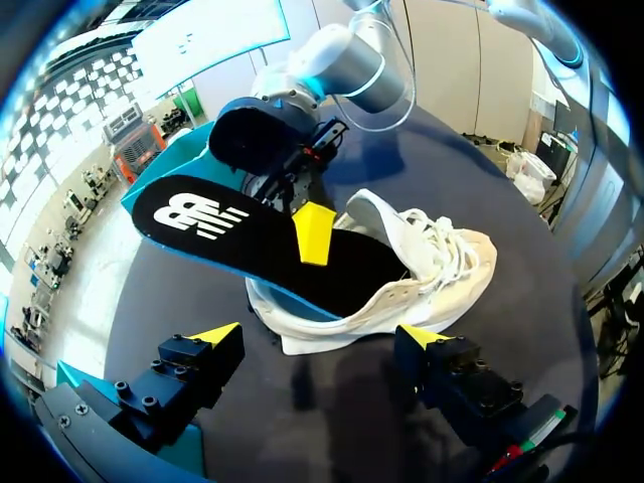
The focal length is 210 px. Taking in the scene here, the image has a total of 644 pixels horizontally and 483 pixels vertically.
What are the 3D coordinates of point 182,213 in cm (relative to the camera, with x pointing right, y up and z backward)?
(-7.9, 1.9, -10.3)

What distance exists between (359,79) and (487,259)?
0.901 feet

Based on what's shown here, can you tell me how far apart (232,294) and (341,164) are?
13.76 inches

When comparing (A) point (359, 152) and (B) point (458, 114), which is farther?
(B) point (458, 114)

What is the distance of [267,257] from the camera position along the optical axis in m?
0.127

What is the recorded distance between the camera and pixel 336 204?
37.0cm

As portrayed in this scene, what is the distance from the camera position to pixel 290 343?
0.215 m

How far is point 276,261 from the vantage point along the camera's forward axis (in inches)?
5.11

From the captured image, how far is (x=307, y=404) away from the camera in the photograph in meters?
0.186

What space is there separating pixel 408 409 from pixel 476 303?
0.507 ft

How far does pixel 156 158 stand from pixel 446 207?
780mm

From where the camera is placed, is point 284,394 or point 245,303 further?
point 245,303

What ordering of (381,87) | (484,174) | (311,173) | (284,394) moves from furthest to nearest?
(484,174) → (381,87) → (284,394) → (311,173)

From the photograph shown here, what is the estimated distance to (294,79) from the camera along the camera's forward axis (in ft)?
0.718

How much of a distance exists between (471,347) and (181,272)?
432 millimetres

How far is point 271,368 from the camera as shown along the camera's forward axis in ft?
0.718

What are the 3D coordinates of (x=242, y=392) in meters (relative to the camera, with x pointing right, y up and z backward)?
(-0.094, -0.178, -0.202)

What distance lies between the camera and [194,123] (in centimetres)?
125.7

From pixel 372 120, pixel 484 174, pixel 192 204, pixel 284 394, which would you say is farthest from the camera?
pixel 372 120

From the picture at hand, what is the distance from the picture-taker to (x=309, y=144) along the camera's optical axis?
0.170 metres

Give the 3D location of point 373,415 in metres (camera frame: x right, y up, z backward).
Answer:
(0.056, -0.176, -0.166)

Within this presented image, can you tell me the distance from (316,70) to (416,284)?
0.923 ft

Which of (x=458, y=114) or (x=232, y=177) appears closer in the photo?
(x=232, y=177)
